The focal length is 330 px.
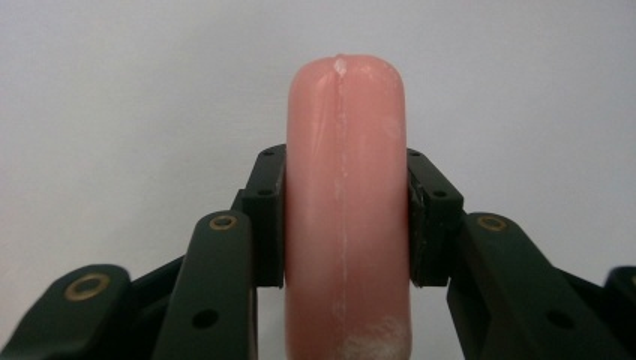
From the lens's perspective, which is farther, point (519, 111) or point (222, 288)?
point (519, 111)

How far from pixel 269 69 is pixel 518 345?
166 millimetres

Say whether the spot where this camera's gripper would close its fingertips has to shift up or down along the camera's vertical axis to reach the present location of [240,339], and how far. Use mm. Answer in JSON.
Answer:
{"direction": "down", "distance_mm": 21}

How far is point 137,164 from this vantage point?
166 millimetres

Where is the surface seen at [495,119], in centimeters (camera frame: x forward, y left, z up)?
(17.7, -9.7, 3.3)

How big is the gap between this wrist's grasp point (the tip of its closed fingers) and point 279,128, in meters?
0.074

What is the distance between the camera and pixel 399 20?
187 millimetres

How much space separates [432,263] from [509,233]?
18 millimetres

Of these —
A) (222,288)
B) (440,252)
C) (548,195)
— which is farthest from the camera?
(548,195)

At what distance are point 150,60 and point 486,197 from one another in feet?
0.638

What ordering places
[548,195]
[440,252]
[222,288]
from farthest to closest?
[548,195] > [440,252] > [222,288]

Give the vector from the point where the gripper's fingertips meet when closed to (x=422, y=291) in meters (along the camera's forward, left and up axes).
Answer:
(0.046, -0.040, -0.052)

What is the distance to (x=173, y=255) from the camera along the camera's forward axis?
157mm

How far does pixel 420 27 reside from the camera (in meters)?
0.186

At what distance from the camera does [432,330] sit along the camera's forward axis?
0.153 m

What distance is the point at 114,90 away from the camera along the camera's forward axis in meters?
0.174

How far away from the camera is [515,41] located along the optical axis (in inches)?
7.34

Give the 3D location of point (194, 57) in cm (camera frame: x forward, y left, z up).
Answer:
(17.9, 6.8, 6.8)

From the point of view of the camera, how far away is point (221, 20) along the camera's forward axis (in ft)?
0.604

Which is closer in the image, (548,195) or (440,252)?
(440,252)

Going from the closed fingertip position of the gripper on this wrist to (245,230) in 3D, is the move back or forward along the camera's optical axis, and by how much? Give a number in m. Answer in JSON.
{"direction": "back", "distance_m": 0.038}

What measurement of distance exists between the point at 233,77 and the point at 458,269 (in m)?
0.150

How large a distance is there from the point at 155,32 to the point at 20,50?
0.072 meters

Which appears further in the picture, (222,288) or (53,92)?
(53,92)

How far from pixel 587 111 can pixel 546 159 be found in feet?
0.128

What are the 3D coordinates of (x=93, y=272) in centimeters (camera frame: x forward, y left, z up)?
(6.1, 4.2, -1.7)

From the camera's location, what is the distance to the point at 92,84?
17.4 centimetres
